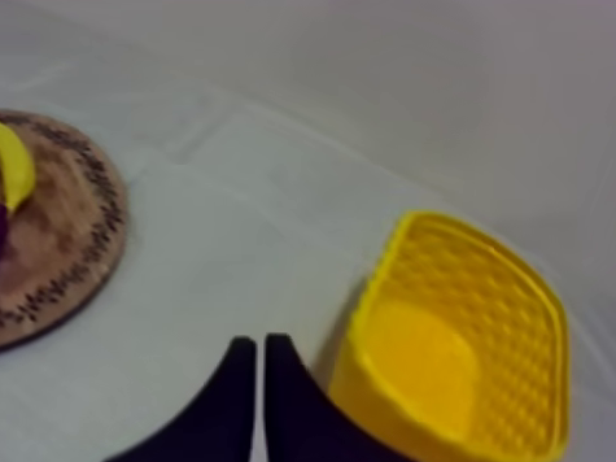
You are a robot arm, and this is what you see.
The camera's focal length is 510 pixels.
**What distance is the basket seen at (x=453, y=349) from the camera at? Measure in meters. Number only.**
0.455

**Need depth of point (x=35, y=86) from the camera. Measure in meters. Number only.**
0.534

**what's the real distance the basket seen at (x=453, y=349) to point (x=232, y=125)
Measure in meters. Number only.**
0.364

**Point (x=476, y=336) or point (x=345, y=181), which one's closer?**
point (x=476, y=336)

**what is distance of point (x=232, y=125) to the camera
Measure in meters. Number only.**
0.603

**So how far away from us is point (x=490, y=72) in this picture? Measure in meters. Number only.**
0.552

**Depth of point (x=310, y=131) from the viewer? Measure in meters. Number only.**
0.650

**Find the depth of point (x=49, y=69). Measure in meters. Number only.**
0.567

